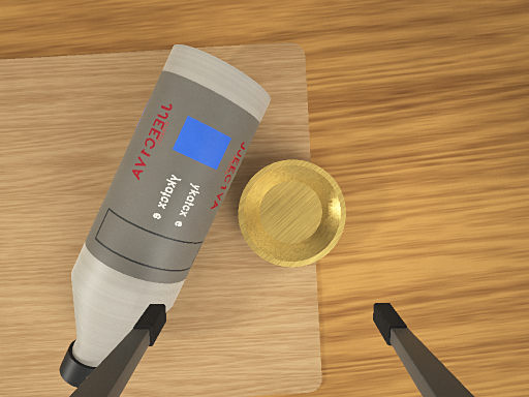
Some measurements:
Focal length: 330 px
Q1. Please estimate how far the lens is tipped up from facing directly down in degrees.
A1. 4

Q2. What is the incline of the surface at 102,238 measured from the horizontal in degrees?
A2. 30

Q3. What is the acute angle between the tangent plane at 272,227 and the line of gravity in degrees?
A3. 89

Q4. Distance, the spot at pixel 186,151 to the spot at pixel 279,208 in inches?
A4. 3

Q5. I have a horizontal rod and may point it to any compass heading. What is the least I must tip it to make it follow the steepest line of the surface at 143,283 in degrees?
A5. 27

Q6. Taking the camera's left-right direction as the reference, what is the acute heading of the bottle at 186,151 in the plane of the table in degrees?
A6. 64

